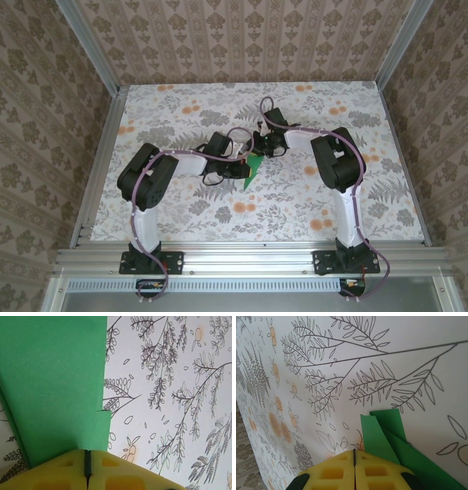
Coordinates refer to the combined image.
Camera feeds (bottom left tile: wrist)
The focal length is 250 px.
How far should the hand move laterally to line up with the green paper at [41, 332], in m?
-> Left: 0.015 m
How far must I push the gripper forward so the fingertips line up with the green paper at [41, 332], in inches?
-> 0.5 in
